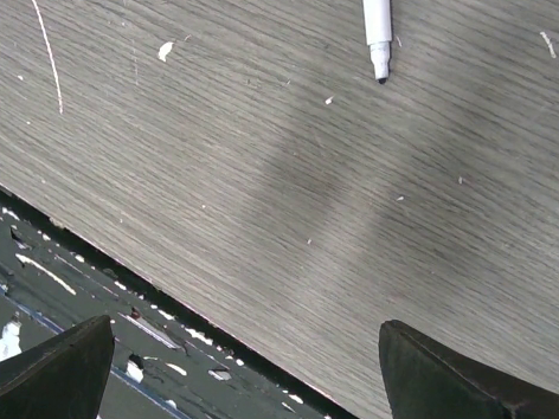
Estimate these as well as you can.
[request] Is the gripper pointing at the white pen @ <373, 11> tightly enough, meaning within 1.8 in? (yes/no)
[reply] no
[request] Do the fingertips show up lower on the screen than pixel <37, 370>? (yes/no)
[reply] no
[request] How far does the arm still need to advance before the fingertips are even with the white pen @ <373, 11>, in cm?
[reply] 9.7 cm
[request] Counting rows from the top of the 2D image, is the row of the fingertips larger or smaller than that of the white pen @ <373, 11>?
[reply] larger
